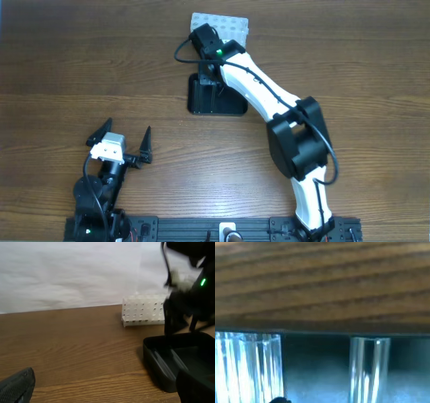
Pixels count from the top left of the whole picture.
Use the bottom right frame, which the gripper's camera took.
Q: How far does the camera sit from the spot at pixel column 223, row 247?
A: 15 centimeters.
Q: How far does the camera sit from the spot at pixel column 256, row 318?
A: 15 centimeters.
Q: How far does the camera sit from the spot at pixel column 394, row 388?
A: 14 centimeters.
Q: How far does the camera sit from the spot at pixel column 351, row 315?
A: 14 centimeters.
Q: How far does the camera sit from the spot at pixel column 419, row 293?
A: 13 centimeters.
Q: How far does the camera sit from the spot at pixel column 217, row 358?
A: 15 centimeters.
